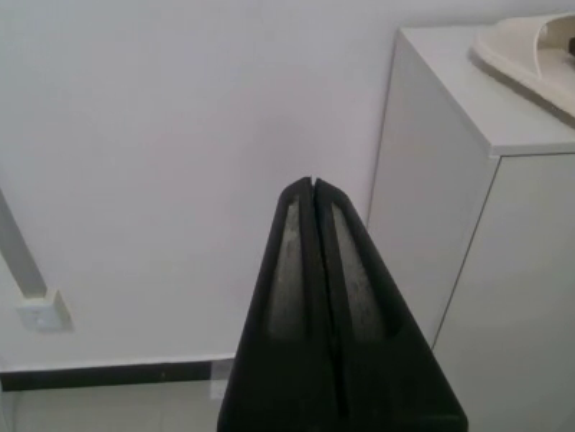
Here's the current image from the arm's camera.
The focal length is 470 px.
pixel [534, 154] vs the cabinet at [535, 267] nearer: pixel [534, 154]
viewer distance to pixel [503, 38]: 39.6 centimeters
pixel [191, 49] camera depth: 50.5 centimeters
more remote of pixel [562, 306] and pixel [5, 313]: pixel [5, 313]
